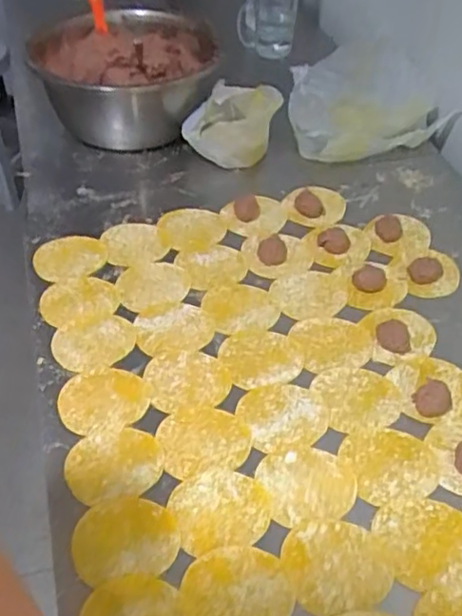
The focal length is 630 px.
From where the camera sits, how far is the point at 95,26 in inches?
38.96

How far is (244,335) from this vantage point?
0.684 m

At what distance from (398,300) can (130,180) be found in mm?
416

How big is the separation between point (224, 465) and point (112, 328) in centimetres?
20.6

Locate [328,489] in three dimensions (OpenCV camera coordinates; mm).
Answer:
(86, 160, 553)

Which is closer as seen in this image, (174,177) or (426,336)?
(426,336)

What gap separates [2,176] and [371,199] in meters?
1.580

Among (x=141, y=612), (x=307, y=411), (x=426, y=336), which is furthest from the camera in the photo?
(x=426, y=336)

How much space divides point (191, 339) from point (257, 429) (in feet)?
0.425

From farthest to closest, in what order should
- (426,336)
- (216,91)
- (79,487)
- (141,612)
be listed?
(216,91) → (426,336) → (79,487) → (141,612)

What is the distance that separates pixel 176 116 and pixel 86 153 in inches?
5.75

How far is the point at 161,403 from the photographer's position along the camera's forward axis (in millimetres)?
615

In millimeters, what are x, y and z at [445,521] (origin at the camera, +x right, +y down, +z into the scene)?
(181, 181, 532)

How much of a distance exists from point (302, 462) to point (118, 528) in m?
0.174

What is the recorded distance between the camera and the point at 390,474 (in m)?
0.562

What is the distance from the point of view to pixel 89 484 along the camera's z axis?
0.551 m

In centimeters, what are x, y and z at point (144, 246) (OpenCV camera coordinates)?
(-10.6, -7.5, 77.2)

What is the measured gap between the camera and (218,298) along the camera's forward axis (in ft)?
2.361

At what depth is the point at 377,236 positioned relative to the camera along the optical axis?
790 mm

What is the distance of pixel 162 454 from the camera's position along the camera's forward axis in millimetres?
571

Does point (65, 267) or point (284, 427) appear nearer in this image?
point (284, 427)

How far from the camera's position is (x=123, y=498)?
1.773 feet

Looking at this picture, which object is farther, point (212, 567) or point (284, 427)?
point (284, 427)
